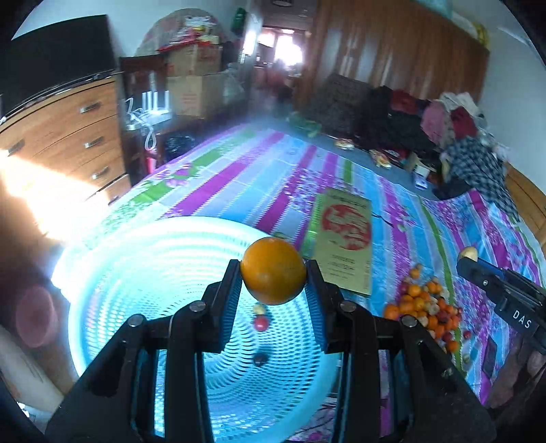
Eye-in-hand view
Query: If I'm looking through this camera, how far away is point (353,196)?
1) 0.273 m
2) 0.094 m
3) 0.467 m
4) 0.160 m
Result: 3
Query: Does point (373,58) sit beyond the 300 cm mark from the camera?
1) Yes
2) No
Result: 2
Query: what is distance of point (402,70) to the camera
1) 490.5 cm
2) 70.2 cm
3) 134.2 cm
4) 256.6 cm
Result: 3
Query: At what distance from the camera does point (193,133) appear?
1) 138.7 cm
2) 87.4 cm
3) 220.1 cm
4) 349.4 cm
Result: 1
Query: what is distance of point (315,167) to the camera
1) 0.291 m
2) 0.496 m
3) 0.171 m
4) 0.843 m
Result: 4
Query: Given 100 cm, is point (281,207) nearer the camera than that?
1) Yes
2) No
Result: 1
